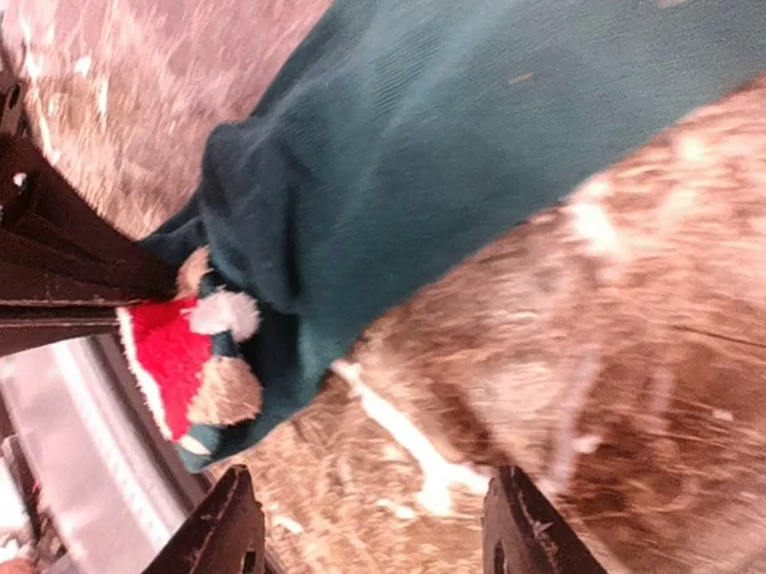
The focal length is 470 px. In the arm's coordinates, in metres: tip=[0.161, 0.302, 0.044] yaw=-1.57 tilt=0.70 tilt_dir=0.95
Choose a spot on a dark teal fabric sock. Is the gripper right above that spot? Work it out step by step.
Dark teal fabric sock: at (429, 119)
Where the gripper would land: (463, 421)
Error right in the picture ≈ -0.006 m
Error up in the picture ≈ 0.068 m
Picture right, in the arm's axes = (cos(yaw), sin(yaw)) = (cos(-1.57), sin(-1.57)) = (0.001, -1.000)
Picture up, in the arm's axes = (-sin(yaw), cos(yaw)) = (1.000, 0.001)
Move = error right × picture right + error up × picture up = -0.006 × (0.001, -1.000) + 0.068 × (1.000, 0.001) = (0.068, 0.006) m
Target = tip + move = (0.161, 0.302) + (0.068, 0.006) = (0.229, 0.308) m
Distance to move = √(0.068² + 0.006²) = 0.068 m
Lined up (within 0.02 m)? 0.068 ≥ 0.02, so no
